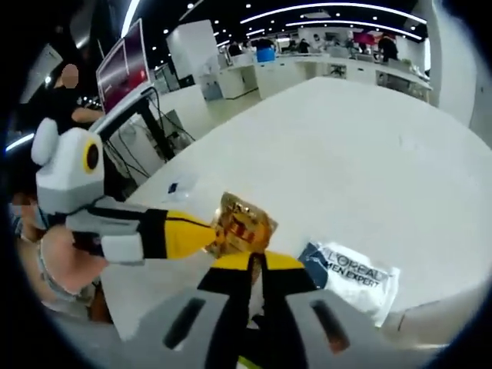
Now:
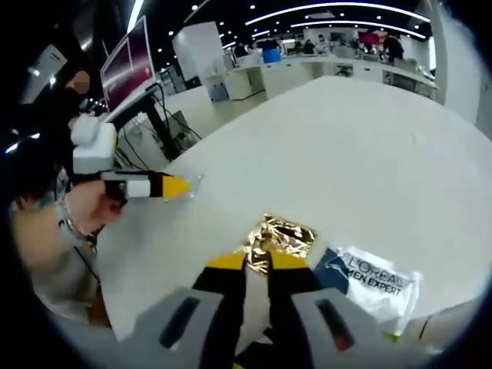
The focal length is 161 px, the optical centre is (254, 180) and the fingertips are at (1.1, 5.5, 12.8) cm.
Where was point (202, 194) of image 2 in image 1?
[197, 194]
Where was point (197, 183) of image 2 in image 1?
[192, 184]
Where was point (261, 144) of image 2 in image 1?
[251, 147]
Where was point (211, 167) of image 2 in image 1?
[205, 169]
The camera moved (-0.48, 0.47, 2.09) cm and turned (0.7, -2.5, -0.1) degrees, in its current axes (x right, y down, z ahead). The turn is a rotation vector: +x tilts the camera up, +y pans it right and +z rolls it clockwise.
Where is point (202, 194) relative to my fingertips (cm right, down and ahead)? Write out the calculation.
In image 1: (197, 194)
Lens distortion: small
Without the rotation = (197, 194) rotated by (-0.7, 2.5, 0.1) degrees = (205, 196)
Disparity in x = 205 - 202 = 3 px, too small to triangulate
Depth ≈ 23.5 cm
Right of the camera ≈ -7.8 cm
Down from the camera ≈ 2.1 cm
Offset = (right, down, depth) - fingertips = (-7.8, 2.1, 23.5) - (1.1, 5.5, 12.8) = (-8.9, -3.4, 10.7) cm
Is that point where the fingertips would close? no
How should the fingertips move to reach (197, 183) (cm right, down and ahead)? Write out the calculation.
In image 1: (192, 184)
Lens distortion: small
Without the rotation = (192, 184) rotated by (-0.7, 2.5, 0.1) degrees = (200, 186)
Disparity in x = 200 - 197 = 3 px, too small to triangulate
Depth ≈ 25.9 cm
Right of the camera ≈ -9.4 cm
Down from the camera ≈ 0.4 cm
Offset = (right, down, depth) - fingertips = (-9.4, 0.4, 25.9) - (1.1, 5.5, 12.8) = (-10.5, -5.1, 13.1) cm
Is that point where the fingertips would close? no
